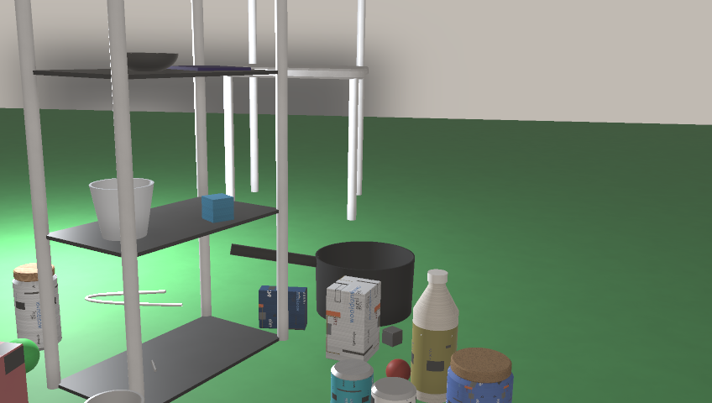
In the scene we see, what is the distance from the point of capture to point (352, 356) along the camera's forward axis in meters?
1.162

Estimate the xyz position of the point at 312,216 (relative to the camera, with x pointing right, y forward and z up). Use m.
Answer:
(-0.137, 2.184, -0.046)

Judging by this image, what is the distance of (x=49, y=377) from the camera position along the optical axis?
1.055 m

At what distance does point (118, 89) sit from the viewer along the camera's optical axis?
2.845ft

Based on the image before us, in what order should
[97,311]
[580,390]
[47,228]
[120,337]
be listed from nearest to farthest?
[47,228] → [580,390] → [120,337] → [97,311]

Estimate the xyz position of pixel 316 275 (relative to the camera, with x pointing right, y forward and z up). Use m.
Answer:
(-0.077, 1.370, -0.147)

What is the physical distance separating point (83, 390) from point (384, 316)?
21.47 inches

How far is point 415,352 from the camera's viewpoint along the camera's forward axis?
1.041 meters

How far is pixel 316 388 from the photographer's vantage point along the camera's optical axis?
3.539ft

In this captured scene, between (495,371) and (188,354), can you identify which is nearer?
(495,371)

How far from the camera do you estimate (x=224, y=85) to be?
2074 millimetres

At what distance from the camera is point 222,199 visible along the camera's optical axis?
110.5 cm

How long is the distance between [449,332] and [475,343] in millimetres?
255

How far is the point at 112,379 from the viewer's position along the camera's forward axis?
108.4 centimetres

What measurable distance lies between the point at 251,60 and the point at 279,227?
4.450ft

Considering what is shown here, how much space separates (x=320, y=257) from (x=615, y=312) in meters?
0.617

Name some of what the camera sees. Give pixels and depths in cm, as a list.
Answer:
- pot (355, 259): 148.9 cm
- bottle (433, 338): 101.7 cm
- box (353, 319): 114.8 cm

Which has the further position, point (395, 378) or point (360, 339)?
point (360, 339)
